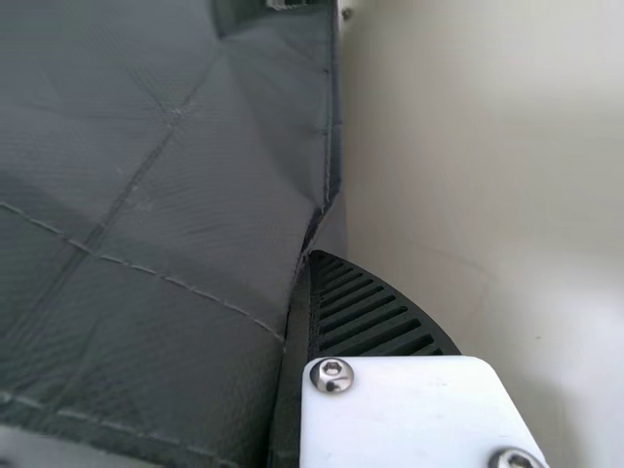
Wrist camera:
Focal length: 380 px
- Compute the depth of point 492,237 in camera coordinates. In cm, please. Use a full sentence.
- In camera coordinates, point 492,237 has a depth of 19.3 cm.
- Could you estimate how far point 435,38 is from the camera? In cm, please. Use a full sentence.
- The distance between the lens and point 435,38 is 27.0 cm.
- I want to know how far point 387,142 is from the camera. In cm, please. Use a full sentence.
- Point 387,142 is at a depth of 27.5 cm.
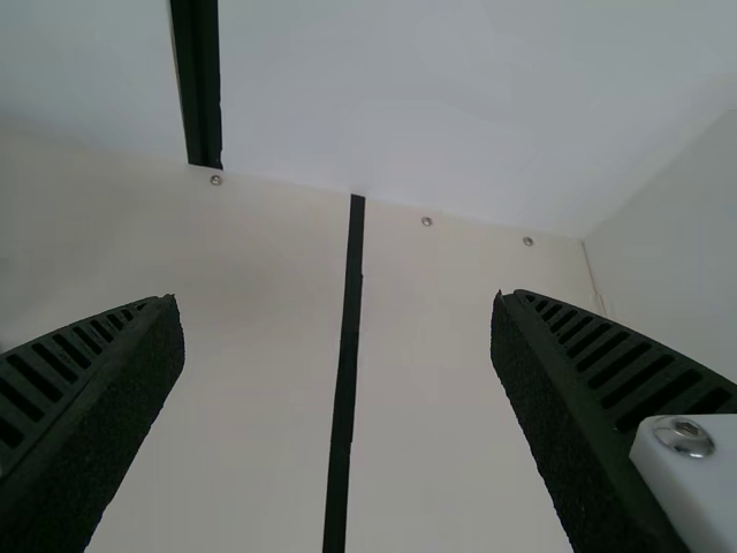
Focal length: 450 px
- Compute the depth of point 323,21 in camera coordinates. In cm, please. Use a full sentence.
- In camera coordinates, point 323,21 has a depth of 38.4 cm.
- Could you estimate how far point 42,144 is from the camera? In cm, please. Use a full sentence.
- The distance between the lens and point 42,144 is 49.1 cm.
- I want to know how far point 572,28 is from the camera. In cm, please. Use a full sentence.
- Point 572,28 is at a depth of 38.1 cm.
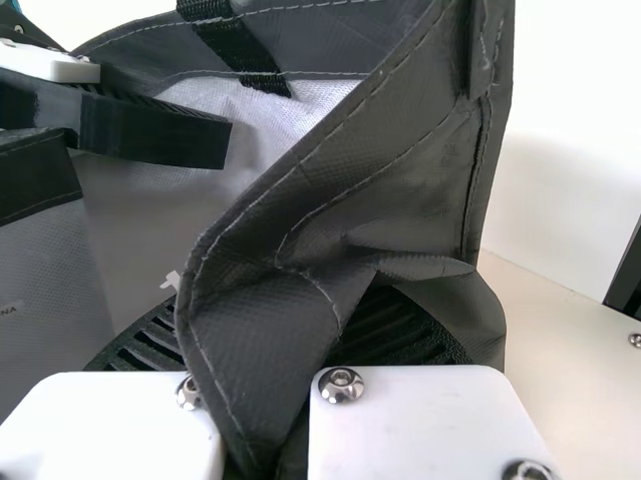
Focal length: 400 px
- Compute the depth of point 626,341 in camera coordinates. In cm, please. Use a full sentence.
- In camera coordinates, point 626,341 has a depth of 34.3 cm.
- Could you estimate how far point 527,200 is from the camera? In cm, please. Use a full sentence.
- The distance between the lens and point 527,200 is 34.0 cm.
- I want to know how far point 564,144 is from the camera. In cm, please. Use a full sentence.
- Point 564,144 is at a depth of 27.4 cm.
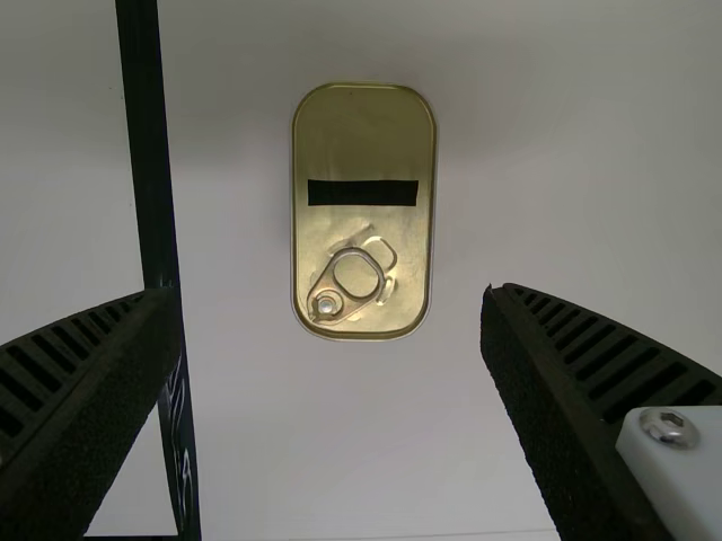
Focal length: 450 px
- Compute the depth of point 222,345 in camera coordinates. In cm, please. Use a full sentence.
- In camera coordinates, point 222,345 has a depth of 23.0 cm.
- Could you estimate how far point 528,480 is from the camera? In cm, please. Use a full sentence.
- The distance between the lens and point 528,480 is 25.1 cm.
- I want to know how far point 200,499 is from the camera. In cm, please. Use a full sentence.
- Point 200,499 is at a depth of 24.6 cm.
